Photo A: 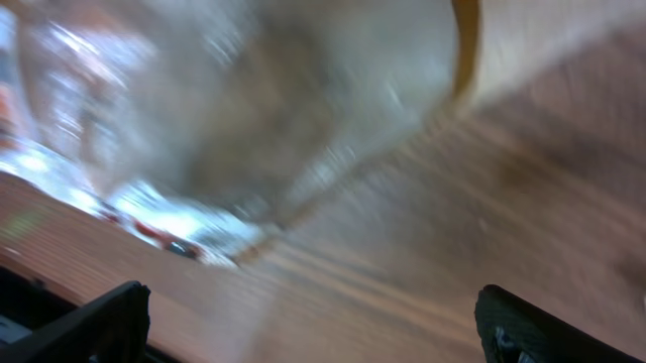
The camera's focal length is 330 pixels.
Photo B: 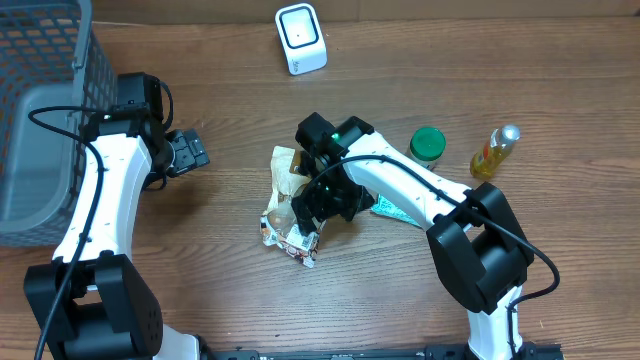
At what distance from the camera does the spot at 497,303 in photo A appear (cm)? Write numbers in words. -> nine centimetres
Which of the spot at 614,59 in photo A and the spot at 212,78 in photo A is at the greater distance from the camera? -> the spot at 212,78 in photo A
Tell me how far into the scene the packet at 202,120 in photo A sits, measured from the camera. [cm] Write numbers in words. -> thirteen centimetres
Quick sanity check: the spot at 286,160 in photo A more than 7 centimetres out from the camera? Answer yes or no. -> yes
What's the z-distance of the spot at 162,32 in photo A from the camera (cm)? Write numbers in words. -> twelve centimetres
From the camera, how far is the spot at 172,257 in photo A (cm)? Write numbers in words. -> nineteen centimetres
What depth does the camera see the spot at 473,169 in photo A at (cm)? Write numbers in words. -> eleven centimetres
